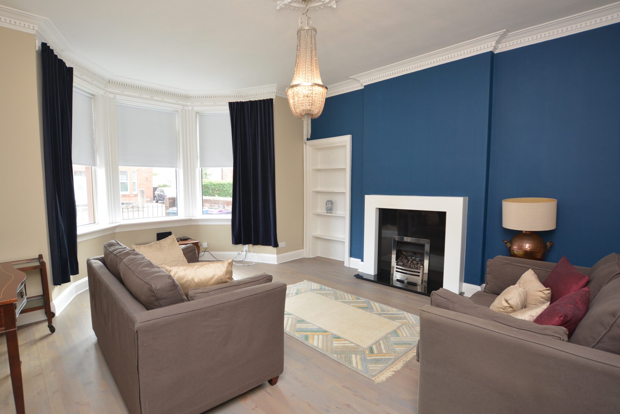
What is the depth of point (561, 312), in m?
1.445
